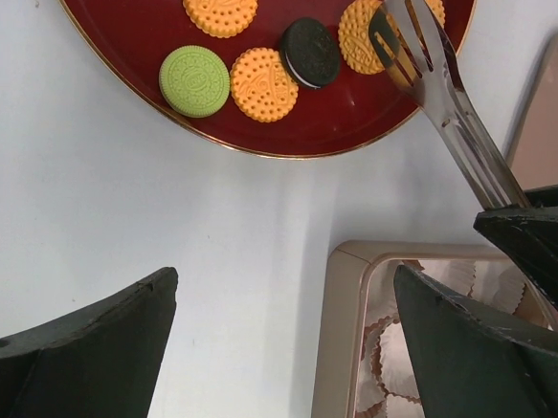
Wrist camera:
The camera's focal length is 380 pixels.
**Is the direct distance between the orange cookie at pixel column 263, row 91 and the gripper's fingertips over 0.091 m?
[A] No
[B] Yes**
[B]

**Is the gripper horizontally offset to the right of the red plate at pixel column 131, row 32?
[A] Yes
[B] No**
[A]

